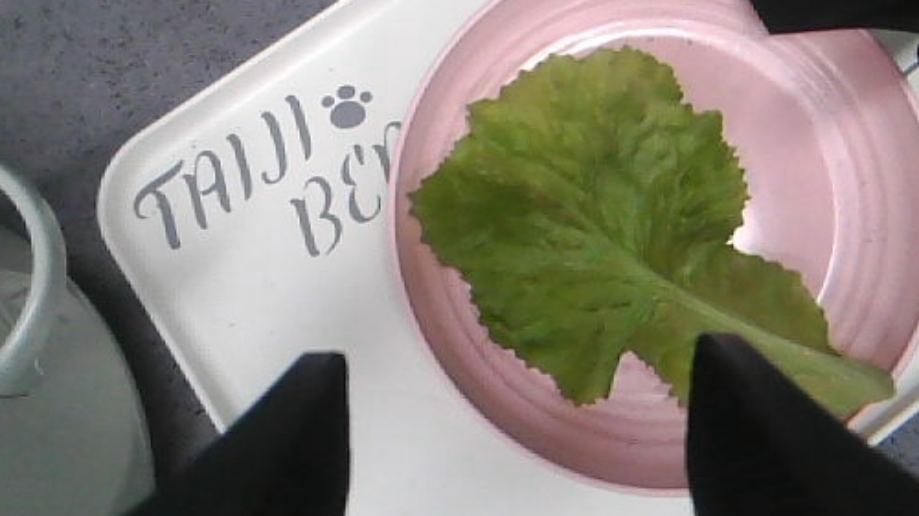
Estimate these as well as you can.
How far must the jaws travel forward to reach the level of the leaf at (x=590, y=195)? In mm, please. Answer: ~218 millimetres
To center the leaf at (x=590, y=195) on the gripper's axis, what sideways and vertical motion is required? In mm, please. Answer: 33 millimetres to the right, 63 millimetres down
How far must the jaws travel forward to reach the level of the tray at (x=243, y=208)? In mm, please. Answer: ~247 millimetres
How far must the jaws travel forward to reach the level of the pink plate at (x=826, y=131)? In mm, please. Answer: ~246 millimetres
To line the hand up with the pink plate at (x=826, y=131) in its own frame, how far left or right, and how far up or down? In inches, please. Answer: 5.1 inches to the right, 1.9 inches down
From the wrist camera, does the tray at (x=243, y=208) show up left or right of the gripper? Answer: Left
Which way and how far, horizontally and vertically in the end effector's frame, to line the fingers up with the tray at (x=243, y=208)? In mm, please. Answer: 108 millimetres to the left, 80 millimetres down
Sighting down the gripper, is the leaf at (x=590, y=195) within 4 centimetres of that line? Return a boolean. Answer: False
